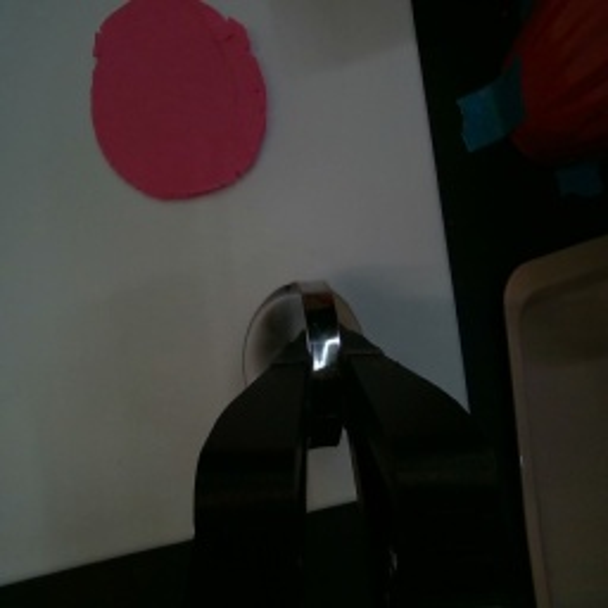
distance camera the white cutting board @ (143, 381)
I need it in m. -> 0.193
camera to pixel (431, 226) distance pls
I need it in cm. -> 19.9
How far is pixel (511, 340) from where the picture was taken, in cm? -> 20.7
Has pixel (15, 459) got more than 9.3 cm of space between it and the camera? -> Yes.
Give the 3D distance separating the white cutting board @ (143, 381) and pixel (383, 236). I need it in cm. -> 13.8
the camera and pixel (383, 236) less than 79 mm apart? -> No.
